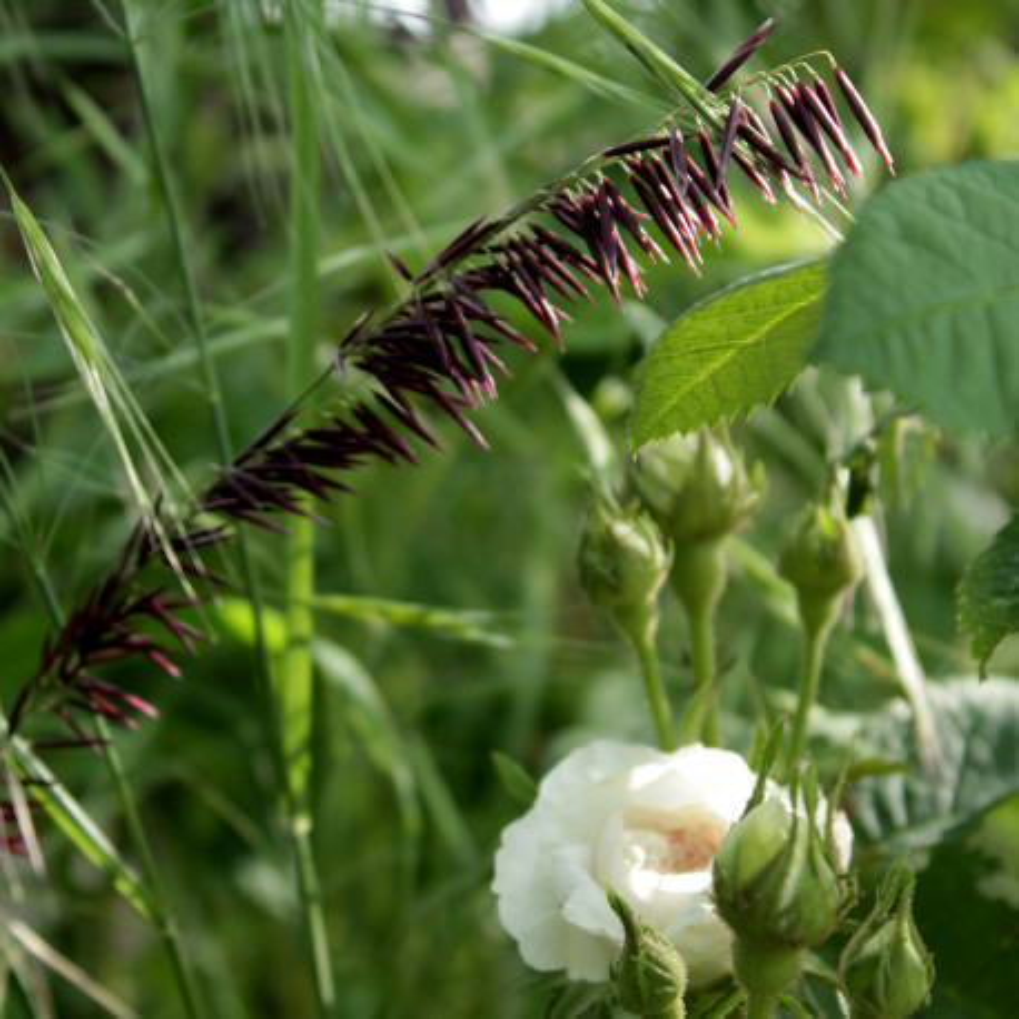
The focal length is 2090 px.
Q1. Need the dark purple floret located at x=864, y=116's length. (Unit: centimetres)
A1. 1.4 cm

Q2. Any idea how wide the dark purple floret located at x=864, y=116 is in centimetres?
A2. 0.2 cm

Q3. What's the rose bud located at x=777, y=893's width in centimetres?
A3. 1.4 cm

